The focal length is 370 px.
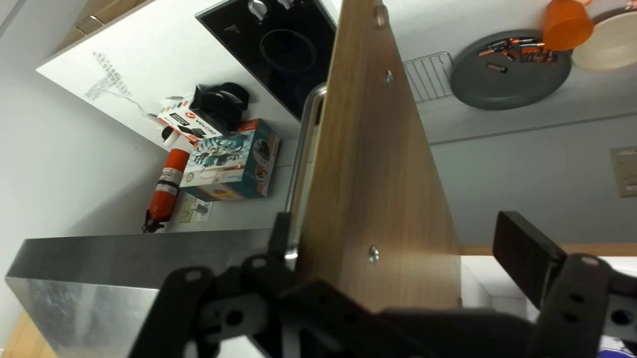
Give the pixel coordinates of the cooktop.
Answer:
(277, 46)

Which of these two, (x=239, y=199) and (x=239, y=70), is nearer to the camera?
(x=239, y=70)

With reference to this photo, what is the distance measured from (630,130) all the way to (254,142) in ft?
3.265

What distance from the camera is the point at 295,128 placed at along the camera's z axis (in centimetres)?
129.2

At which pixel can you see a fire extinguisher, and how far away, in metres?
(167, 188), 1.456 metres

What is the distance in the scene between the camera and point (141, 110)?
134.7cm

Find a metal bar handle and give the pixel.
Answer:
[298,157]

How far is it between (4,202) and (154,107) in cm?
53.6

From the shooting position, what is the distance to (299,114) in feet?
3.936

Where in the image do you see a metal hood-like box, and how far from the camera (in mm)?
(144, 257), 553 mm

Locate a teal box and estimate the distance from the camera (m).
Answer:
[230,162], 1.255 m

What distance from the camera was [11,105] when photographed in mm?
1199

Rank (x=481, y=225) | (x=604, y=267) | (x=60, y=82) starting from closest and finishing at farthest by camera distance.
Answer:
(x=604, y=267) < (x=481, y=225) < (x=60, y=82)

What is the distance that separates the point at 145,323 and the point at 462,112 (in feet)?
3.458

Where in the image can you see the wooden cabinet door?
(394, 188)

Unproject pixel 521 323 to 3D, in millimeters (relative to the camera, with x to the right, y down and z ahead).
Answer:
(50, 35, 92)

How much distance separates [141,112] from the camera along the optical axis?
1.361m

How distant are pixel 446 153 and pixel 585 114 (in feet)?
1.062

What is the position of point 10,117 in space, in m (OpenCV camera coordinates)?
(-0.979, -0.196, 1.194)

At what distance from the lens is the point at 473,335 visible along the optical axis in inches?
3.44

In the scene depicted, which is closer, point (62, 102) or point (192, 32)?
point (192, 32)

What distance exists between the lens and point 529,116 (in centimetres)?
94.0

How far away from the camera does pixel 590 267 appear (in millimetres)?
111
